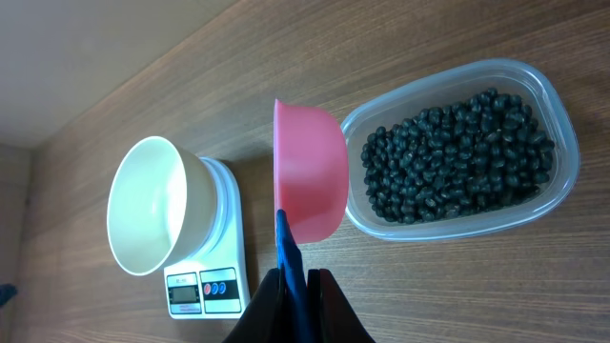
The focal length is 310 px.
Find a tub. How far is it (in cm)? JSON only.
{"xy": [562, 125], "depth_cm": 18.9}
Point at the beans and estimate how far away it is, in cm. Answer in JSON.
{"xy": [457, 157], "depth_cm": 23.4}
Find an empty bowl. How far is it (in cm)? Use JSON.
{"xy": [153, 204], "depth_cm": 44.8}
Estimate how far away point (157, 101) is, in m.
0.585
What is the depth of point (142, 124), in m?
0.602
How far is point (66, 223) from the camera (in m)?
0.724
